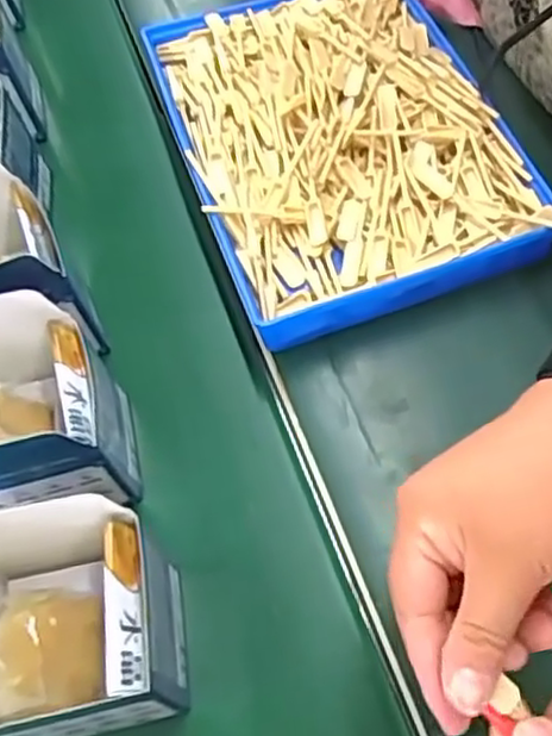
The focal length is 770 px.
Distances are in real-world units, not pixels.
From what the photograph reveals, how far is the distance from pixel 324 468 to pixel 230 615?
9.8 centimetres

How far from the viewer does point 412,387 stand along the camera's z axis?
1.684ft

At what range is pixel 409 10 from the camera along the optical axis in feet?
2.082

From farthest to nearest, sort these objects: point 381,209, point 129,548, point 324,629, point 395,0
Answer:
point 395,0
point 381,209
point 324,629
point 129,548

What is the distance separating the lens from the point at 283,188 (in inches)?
22.05

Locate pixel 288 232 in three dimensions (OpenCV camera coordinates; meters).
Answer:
(0.012, -0.100, 0.561)

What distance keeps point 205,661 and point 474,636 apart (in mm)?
198

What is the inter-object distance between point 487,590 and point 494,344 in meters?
0.262

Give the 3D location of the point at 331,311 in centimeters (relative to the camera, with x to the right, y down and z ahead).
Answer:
(3.9, -3.9, 50.5)

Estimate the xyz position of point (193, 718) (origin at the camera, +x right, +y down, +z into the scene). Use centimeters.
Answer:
(-3.9, 18.4, 43.8)

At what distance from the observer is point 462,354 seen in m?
0.527

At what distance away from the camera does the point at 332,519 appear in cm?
47.3

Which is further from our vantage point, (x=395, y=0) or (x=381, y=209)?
(x=395, y=0)

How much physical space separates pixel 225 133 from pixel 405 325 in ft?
0.662

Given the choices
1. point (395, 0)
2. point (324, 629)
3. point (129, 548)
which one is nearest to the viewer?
point (129, 548)

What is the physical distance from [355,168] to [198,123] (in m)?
0.126

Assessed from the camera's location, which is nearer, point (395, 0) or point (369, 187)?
point (369, 187)

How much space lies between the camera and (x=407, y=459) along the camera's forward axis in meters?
0.486

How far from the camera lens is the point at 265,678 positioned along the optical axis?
0.448 m

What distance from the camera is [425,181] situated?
1.801ft

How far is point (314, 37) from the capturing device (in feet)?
1.966

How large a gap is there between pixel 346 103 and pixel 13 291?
0.916 ft
